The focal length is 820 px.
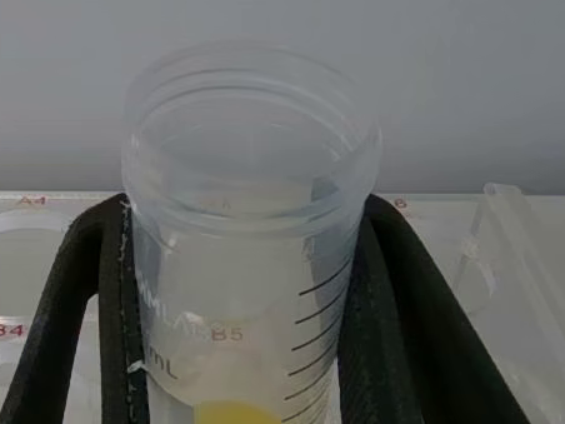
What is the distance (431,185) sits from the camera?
12.59 inches

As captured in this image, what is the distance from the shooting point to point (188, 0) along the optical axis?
0.26 m

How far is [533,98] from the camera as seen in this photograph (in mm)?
303

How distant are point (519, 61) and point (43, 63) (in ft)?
0.53

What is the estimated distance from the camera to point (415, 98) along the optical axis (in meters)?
0.29

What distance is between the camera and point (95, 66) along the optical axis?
0.883 feet

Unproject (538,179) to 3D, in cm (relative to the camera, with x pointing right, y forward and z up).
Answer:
(9.5, 32.5, 1.2)

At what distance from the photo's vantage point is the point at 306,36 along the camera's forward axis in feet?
0.90

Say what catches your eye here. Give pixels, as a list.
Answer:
- yellow-pigment test tube (243,295)

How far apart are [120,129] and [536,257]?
0.17m

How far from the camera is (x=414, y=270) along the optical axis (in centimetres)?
12.7

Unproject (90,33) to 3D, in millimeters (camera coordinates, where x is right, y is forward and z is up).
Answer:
(-63, 262, 58)

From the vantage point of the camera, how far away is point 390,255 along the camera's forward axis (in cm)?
13.3

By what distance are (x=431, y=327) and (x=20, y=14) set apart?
0.617 ft
